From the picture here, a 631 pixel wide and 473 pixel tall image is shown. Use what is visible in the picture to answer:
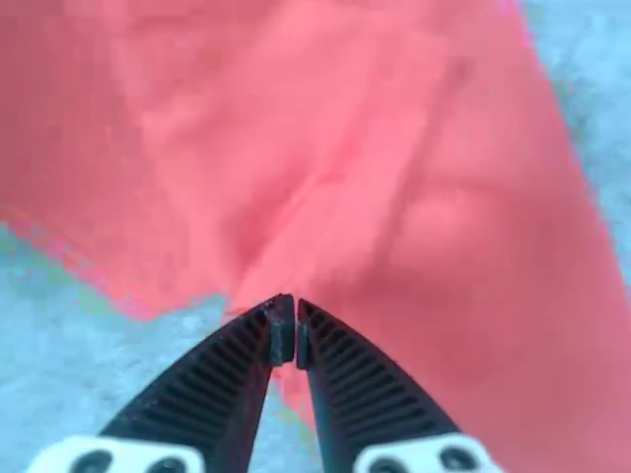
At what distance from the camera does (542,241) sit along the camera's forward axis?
6.83 inches

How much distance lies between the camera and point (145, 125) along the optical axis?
6.02 inches

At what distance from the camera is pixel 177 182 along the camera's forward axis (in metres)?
0.161

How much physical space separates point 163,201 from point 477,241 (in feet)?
0.389

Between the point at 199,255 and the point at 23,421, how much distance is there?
11.8 centimetres

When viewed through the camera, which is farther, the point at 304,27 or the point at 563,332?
the point at 563,332

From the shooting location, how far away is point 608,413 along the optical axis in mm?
199

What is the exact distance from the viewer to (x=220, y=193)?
0.535 ft

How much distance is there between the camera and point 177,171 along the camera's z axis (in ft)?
0.523

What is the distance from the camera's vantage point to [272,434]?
0.680ft

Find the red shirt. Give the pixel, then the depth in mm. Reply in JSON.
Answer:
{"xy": [394, 148], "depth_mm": 160}

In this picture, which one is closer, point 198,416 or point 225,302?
point 198,416

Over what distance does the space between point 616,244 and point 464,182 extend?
0.236ft

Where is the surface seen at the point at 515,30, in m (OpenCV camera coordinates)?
(0.062, -0.068, 0.147)

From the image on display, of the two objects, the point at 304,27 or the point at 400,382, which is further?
the point at 304,27

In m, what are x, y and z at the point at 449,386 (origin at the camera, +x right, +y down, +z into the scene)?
(0.053, 0.064, 0.190)

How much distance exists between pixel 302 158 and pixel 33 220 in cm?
10.2

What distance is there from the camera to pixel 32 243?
0.168 metres
